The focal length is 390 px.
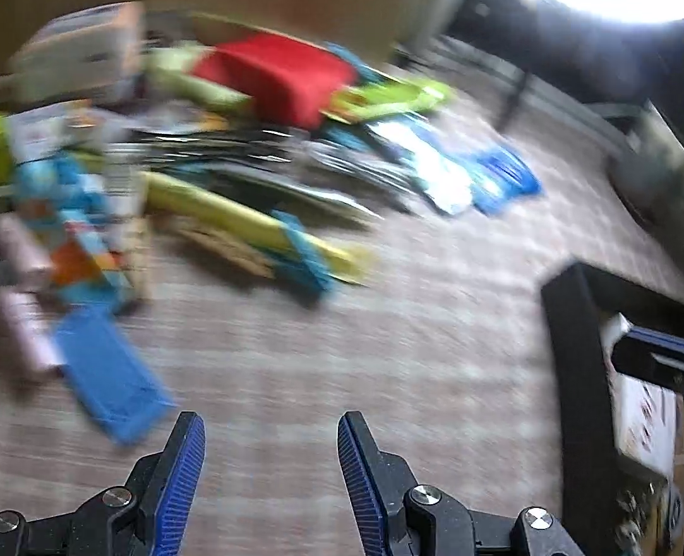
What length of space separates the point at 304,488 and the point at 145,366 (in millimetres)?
96

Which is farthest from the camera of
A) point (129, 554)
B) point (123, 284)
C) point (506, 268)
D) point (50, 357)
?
point (506, 268)

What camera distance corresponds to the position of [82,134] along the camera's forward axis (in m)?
0.17

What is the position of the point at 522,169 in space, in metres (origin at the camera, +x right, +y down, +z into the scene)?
(0.180, -0.108, 0.344)

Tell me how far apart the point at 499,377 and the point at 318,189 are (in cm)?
16.7

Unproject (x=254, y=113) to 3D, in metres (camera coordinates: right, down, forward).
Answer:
(-0.051, -0.104, 0.223)

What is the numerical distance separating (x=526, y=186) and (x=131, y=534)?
37.8 centimetres

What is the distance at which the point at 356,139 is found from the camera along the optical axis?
26.2cm

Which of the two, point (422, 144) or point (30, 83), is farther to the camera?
point (422, 144)

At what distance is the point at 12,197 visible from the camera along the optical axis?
0.491ft

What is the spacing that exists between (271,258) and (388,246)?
0.08 m

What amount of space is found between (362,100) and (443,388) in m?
0.21

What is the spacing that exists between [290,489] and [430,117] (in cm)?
32.0

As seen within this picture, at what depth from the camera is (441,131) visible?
331 millimetres

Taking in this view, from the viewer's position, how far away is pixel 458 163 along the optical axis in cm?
31.0

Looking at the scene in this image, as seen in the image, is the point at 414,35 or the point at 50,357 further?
the point at 414,35

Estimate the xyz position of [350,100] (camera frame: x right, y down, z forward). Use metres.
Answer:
(0.011, -0.135, 0.275)

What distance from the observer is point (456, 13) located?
38.7cm

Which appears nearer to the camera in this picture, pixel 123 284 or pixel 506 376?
pixel 123 284

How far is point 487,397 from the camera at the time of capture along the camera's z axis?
0.729 feet

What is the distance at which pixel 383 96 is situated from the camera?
0.29m

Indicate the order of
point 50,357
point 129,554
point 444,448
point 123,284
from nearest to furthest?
point 129,554, point 50,357, point 123,284, point 444,448

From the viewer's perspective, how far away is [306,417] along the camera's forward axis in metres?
0.18
